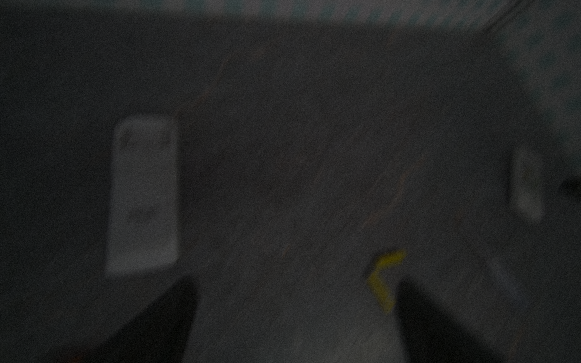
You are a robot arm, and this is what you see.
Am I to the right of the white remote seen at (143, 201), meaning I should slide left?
Yes.
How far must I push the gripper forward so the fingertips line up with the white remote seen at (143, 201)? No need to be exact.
Approx. 11 cm.
